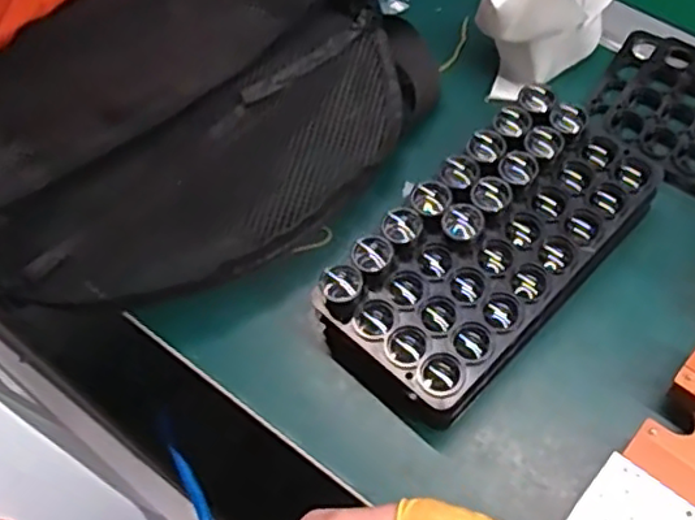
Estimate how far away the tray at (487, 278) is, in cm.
41.8
